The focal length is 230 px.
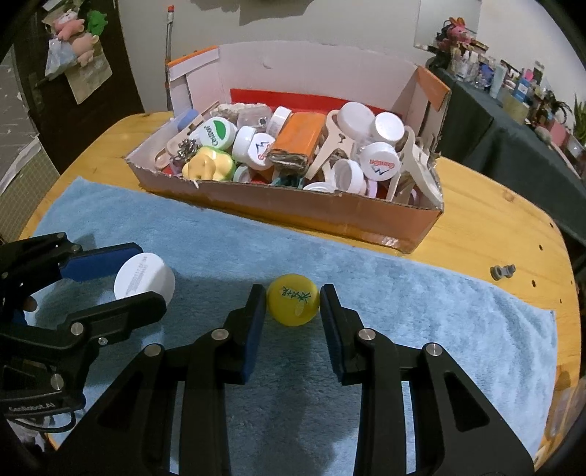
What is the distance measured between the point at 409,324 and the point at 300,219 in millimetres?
109

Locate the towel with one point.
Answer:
[440,311]

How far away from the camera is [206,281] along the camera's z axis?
15.0cm

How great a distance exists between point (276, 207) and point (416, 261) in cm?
11.7

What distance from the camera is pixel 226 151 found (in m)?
0.185

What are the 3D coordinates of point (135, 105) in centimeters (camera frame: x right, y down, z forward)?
(-114.7, -94.2, 116.8)

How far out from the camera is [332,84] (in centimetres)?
24.9

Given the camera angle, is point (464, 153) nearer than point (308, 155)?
No

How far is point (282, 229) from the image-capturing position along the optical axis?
0.175 meters

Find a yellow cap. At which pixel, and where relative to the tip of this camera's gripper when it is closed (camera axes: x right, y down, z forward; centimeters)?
[293, 299], offset (0.0, -0.2, -1.4)

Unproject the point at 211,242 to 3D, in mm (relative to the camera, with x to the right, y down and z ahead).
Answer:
(-62, 7, 168)

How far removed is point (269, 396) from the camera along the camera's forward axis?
0.106 metres

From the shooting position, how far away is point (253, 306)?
9.7 cm

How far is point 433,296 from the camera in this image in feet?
0.456

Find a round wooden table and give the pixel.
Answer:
(494,220)

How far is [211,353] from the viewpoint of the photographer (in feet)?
0.216

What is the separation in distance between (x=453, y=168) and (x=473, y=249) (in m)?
0.135

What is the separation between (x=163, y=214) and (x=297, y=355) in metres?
0.164

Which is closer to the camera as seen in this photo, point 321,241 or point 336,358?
point 336,358

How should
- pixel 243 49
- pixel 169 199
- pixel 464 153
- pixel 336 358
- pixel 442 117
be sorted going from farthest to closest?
pixel 464 153 → pixel 243 49 → pixel 169 199 → pixel 442 117 → pixel 336 358
